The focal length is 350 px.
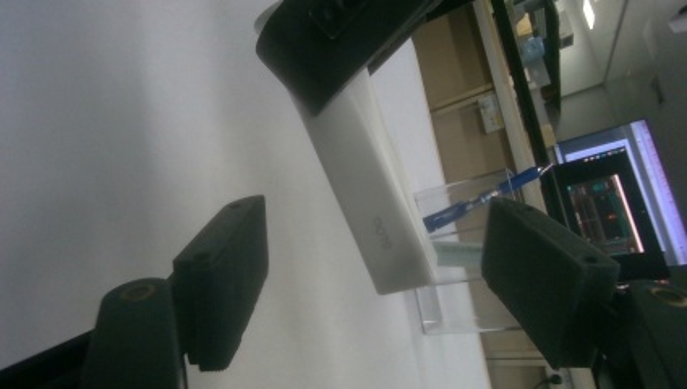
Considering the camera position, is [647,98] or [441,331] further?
[647,98]

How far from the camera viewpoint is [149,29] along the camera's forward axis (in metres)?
0.150

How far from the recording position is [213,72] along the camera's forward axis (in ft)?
0.577

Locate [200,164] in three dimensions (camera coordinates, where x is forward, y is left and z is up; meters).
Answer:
(0.156, 0.063, 0.013)

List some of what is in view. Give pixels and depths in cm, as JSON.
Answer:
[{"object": "lit screen", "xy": [605, 201], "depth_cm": 159.7}]

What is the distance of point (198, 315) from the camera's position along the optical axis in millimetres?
65

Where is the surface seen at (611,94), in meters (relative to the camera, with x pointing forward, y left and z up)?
(3.705, -2.853, 1.059)

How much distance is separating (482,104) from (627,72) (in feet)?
10.269

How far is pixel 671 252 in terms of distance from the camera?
3.291m

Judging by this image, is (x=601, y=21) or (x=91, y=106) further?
(x=601, y=21)

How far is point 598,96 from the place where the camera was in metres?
3.783

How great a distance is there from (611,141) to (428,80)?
2.843 m

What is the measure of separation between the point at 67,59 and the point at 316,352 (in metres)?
0.170

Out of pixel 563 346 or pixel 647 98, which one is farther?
pixel 647 98

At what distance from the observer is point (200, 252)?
2.64 inches

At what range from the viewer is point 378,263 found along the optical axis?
109mm

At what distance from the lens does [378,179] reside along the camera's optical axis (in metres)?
0.098

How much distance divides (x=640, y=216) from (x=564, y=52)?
3.251 metres
